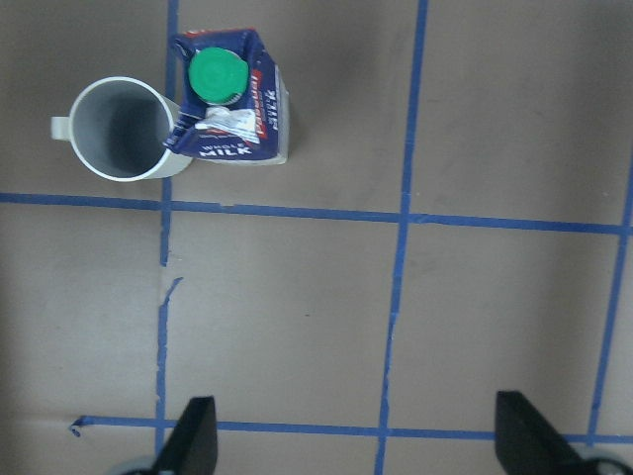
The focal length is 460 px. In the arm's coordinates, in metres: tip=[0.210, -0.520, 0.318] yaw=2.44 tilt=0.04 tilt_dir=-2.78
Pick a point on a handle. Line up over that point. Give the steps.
Handle: pixel (60, 124)
Where the gripper would land: (324, 270)
Error right in the picture ≈ -0.217 m
Error up in the picture ≈ 0.140 m
Picture right, in the arm's axes = (cos(yaw), sin(yaw)) = (cos(2.44), sin(2.44)) = (-0.764, 0.645)
Picture up, in the arm's axes = (-sin(yaw), cos(yaw)) = (-0.645, -0.764)
Move = error right * picture right + error up * picture up = -0.217 * (-0.764, 0.645) + 0.140 * (-0.645, -0.764) = (0.075, -0.247) m
Goal = tip + move = (0.210, -0.520) + (0.075, -0.247) = (0.285, -0.767) m
Length of the move = sqrt(0.075^2 + (-0.247)^2) = 0.258 m
Lined up to begin with (within 0.02 m)? 0.258 >= 0.02, so no
